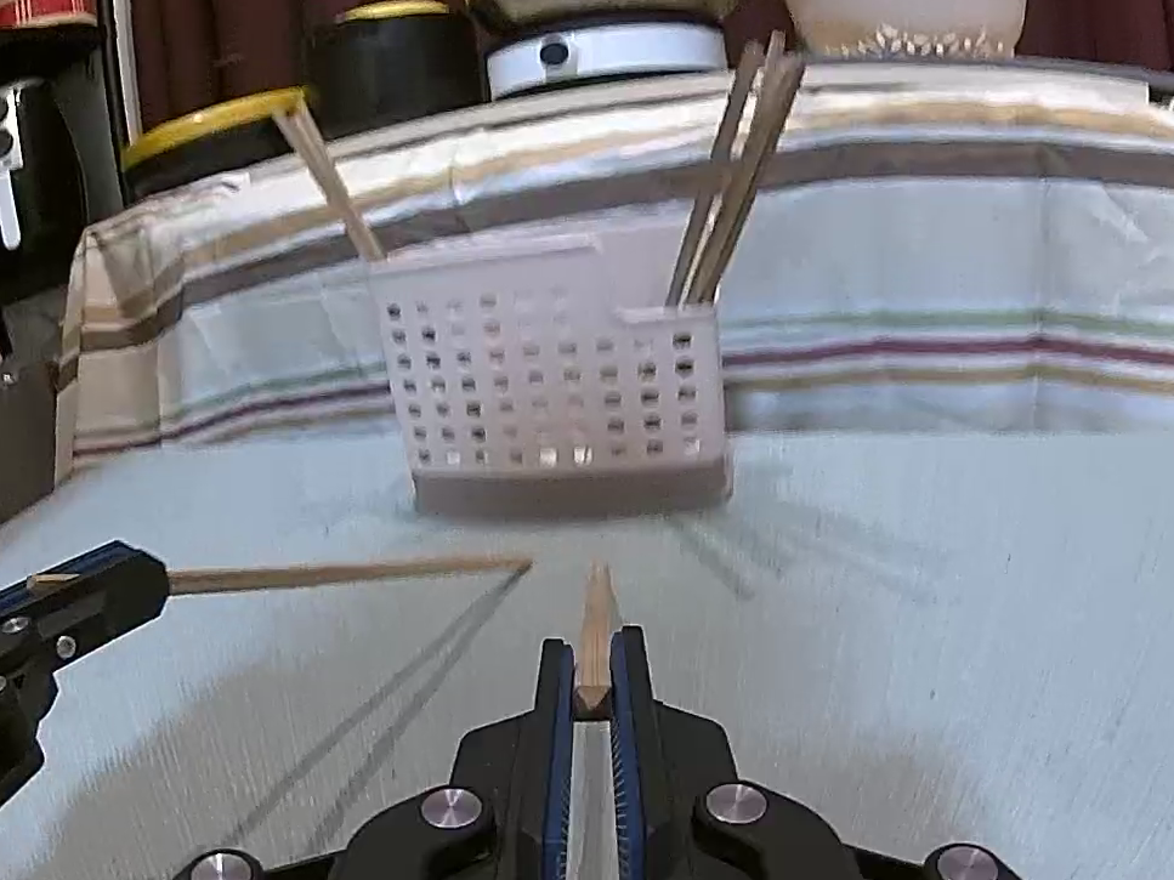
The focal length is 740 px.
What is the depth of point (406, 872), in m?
0.07
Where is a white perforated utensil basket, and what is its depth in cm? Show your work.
Pixel: (543, 369)
Edges: (537, 231), (559, 502)
Span in the image = sqrt((559 - 537)**2 + (502 - 231)**2) = 272 px
Real span ~ 14.2 cm
Distance = focal length * real span / span in the image = 740 * 14.2 / 272 = 38.6 cm
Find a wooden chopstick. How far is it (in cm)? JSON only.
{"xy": [778, 90], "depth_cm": 25.5}
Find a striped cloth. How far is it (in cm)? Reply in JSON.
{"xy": [1015, 249], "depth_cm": 44.5}
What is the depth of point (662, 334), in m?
0.35
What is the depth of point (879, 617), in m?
0.27
